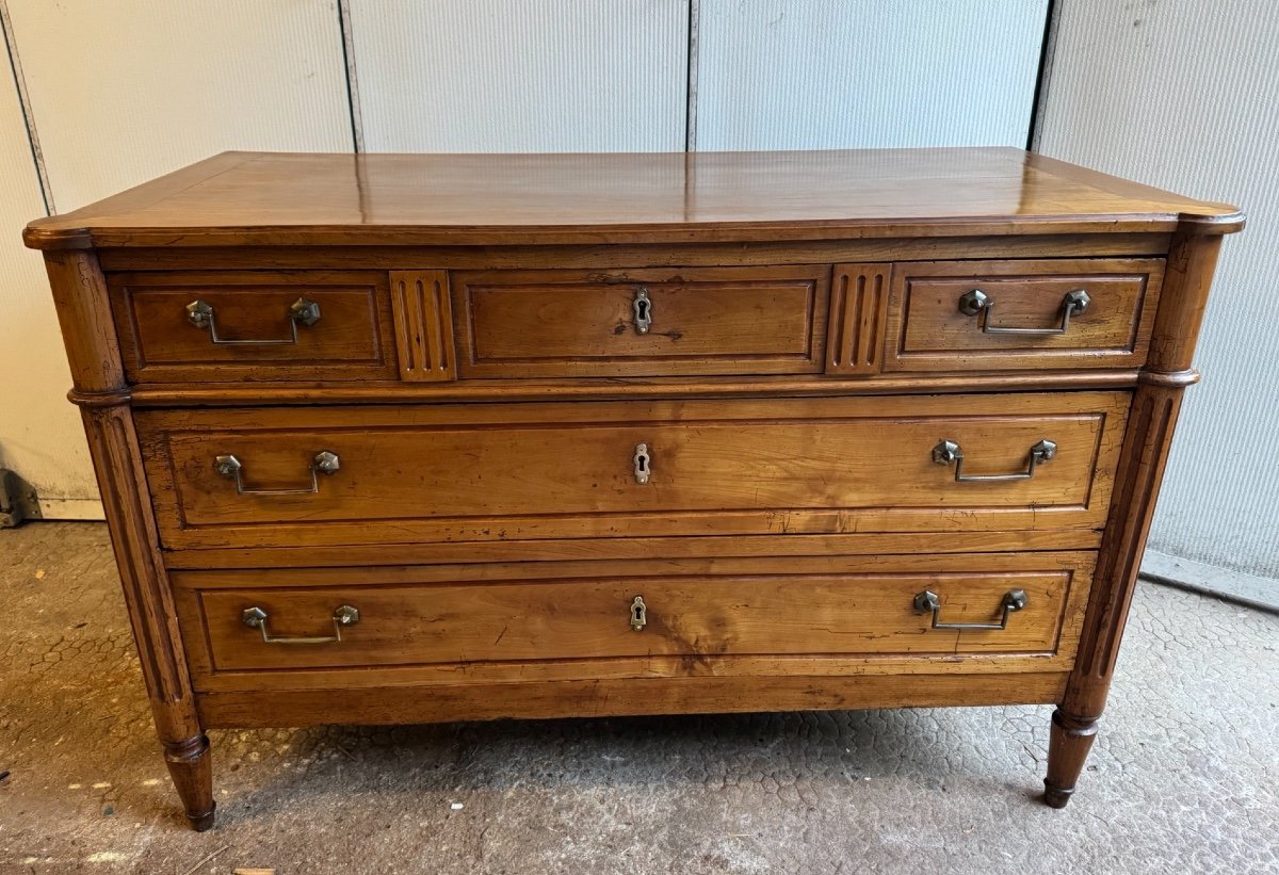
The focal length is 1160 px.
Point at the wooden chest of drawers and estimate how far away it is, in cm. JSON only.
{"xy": [626, 427], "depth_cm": 136.7}
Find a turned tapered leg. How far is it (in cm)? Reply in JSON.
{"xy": [1131, 504], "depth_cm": 140.7}
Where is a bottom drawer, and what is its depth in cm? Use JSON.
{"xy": [634, 611], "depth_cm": 145.2}
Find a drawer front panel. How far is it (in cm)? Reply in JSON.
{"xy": [628, 470], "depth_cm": 138.5}
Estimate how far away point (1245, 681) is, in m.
1.809
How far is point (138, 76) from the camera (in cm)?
189.5
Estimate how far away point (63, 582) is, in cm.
206.3
